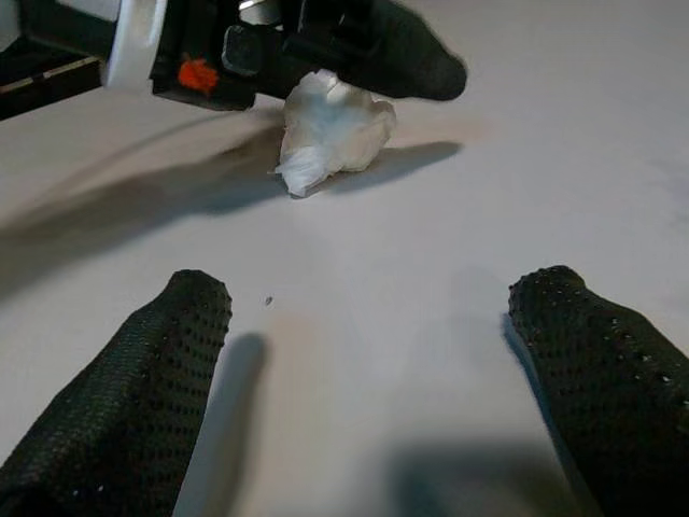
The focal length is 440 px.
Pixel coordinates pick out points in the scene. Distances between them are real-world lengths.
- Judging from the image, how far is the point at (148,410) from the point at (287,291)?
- Around 0.069m.
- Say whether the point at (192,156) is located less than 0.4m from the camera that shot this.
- Yes.
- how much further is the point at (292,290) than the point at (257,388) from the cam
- Around 0.025m.
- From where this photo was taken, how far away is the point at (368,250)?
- Around 0.138m.
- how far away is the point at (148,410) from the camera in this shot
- Around 0.063m.
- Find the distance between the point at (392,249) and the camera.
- Around 0.137m.
